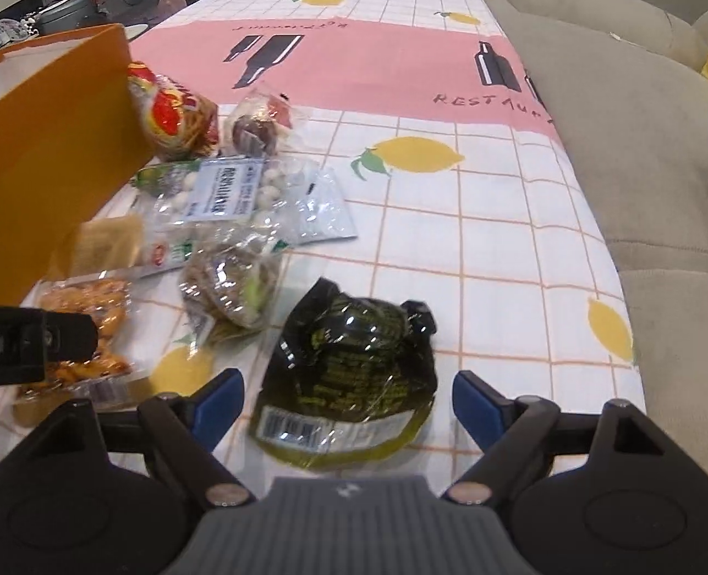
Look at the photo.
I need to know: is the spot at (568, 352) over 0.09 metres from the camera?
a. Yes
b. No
a.

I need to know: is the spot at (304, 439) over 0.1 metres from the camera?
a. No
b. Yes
b.

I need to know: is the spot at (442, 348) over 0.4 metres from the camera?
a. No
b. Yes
a.

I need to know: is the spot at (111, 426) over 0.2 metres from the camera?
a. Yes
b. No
b.

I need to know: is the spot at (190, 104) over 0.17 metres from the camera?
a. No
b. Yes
b.

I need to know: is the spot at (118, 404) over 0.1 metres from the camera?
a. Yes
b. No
a.

